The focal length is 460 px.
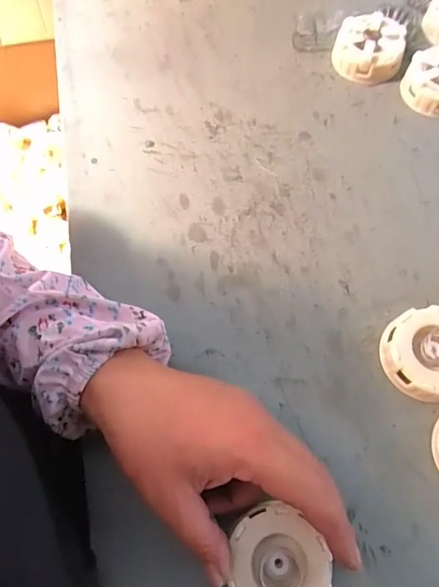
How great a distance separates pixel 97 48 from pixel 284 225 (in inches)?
10.27

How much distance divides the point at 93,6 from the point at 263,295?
1.200 ft

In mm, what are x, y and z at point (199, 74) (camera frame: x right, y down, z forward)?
(-19, -207, 434)

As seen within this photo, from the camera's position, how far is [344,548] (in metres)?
0.237

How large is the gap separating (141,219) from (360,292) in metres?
0.181

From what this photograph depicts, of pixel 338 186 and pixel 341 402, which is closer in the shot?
pixel 341 402

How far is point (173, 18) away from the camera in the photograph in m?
0.453

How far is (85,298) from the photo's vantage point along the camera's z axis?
0.286 metres

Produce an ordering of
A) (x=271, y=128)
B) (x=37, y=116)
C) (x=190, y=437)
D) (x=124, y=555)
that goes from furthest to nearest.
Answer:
(x=37, y=116) > (x=271, y=128) > (x=124, y=555) > (x=190, y=437)

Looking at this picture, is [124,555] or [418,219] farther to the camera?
[418,219]

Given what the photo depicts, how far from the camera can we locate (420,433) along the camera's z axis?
0.979 feet

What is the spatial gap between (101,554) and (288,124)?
0.359 meters

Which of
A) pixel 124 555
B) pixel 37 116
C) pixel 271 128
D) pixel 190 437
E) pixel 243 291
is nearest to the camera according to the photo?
pixel 190 437

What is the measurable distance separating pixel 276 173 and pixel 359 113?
0.102 meters

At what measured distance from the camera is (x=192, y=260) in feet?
1.162

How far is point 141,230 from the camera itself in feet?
1.200

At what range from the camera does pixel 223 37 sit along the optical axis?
1.489 feet

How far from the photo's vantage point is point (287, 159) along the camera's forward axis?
0.390 m

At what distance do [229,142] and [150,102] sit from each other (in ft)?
0.276

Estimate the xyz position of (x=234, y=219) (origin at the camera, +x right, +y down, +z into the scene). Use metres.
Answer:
(0.012, -0.059, 0.369)

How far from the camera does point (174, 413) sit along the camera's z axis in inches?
9.74

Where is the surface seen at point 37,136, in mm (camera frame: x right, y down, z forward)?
(-421, -362, 1064)
